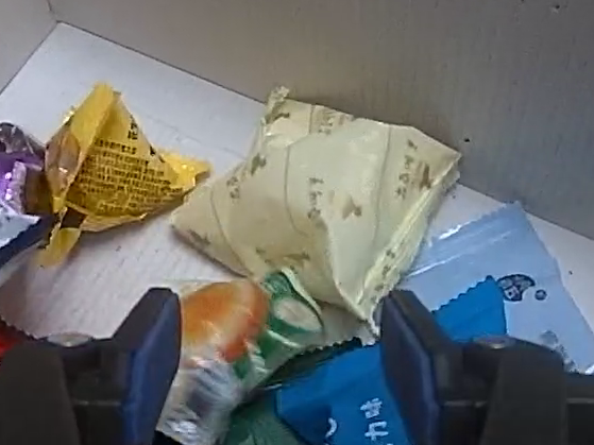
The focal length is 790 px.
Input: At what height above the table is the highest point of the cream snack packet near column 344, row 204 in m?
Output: 0.046
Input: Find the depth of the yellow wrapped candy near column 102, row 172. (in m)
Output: 0.239
